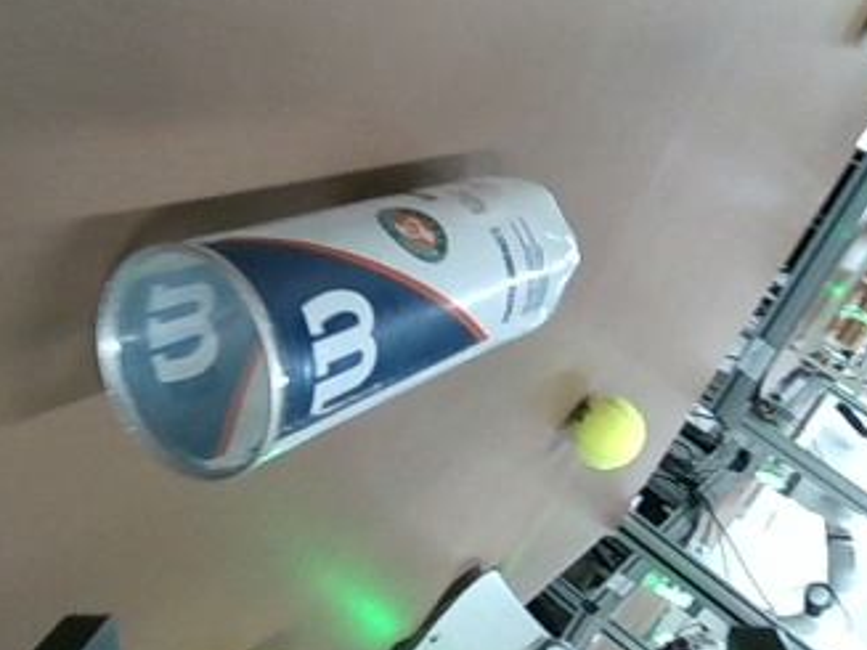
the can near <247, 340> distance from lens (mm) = 300
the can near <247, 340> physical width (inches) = 2.6
